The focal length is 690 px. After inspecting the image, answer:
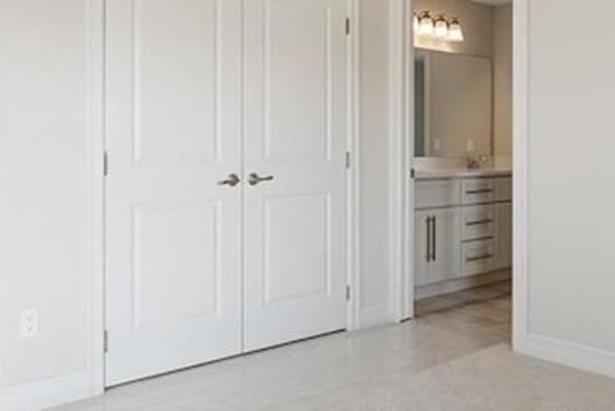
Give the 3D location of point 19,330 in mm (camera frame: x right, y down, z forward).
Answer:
(-1157, 498, 2816)

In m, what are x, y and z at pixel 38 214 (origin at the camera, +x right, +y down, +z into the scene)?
(-1.10, 0.04, 2.83)

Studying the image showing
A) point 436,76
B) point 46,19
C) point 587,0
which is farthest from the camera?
point 436,76

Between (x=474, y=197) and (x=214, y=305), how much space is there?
8.16 ft

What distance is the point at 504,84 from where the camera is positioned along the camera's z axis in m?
5.98

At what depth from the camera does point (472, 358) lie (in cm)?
358

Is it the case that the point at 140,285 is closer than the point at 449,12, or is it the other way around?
the point at 140,285

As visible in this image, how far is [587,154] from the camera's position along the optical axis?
336 centimetres

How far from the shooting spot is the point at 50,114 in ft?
9.29

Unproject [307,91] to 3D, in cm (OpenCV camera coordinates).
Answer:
(0, -63, 381)

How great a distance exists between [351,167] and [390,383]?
1337 millimetres

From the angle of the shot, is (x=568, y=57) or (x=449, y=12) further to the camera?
(x=449, y=12)

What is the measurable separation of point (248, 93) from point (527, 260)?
1.68 meters

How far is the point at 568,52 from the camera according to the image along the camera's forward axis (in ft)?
11.1

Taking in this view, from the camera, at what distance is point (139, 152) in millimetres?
3141

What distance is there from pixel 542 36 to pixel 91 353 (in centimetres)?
264

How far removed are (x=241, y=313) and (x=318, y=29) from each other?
5.27 feet

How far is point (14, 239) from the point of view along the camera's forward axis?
2.76 m

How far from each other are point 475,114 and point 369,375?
10.5 feet

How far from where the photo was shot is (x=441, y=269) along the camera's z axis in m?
5.03

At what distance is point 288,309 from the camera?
12.6ft

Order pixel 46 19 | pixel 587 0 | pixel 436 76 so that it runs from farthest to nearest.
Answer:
pixel 436 76 → pixel 587 0 → pixel 46 19
